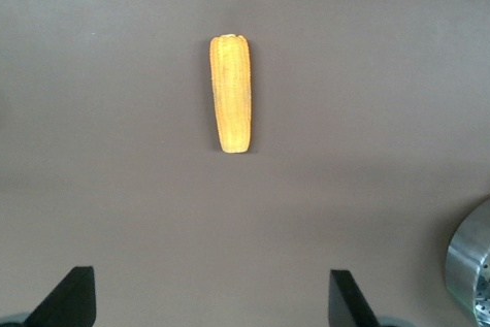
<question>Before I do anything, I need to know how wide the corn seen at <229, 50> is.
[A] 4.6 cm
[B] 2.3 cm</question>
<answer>A</answer>
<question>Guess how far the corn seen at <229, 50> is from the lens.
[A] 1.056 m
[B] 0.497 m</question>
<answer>B</answer>
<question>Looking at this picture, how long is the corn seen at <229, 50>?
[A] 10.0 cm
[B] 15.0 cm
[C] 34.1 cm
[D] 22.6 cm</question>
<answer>B</answer>
